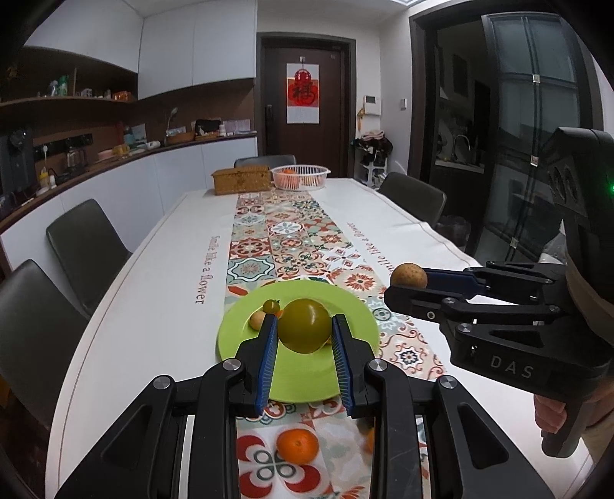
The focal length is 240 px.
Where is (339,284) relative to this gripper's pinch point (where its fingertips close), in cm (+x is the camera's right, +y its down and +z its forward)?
(6.4, 0.8, 29.1)

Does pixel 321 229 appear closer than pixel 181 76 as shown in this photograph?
Yes

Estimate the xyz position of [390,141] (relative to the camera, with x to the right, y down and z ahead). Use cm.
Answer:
(81.4, -113.6, 193.2)

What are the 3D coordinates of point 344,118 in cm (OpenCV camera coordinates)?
(40.8, -145.7, 208.9)

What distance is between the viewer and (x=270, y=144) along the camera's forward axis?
83.16 inches

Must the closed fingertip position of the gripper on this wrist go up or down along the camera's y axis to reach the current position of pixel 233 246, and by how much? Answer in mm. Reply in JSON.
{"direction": "up", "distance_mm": 69}

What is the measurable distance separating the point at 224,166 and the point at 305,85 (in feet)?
3.873

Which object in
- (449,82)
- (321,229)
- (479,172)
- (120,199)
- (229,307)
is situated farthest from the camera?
(479,172)

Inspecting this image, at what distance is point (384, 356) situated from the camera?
284 millimetres

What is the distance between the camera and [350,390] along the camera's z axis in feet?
0.227

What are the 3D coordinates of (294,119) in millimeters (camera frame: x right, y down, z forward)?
(-93, -1386, 2032)

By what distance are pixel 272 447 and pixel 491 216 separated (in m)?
1.589

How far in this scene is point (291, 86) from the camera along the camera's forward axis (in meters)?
1.842

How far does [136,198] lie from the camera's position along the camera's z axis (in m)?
1.228

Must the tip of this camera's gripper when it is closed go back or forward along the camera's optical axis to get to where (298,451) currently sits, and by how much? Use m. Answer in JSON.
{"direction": "forward", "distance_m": 0.030}

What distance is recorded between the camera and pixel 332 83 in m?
1.886

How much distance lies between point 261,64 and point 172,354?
224.5 cm

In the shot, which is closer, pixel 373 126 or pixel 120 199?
pixel 120 199

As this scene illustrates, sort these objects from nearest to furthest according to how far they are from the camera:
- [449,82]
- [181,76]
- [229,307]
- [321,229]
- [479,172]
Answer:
[229,307] → [321,229] → [181,76] → [449,82] → [479,172]

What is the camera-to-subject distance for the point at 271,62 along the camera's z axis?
5.498ft

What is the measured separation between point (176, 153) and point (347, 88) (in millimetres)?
1703

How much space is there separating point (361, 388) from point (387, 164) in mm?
2339

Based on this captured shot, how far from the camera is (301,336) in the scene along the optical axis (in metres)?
0.104

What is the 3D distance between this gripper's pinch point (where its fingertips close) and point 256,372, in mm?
58

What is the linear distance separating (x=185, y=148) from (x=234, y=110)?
1.843ft

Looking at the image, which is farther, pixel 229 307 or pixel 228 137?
pixel 228 137

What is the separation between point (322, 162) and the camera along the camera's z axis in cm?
230.5
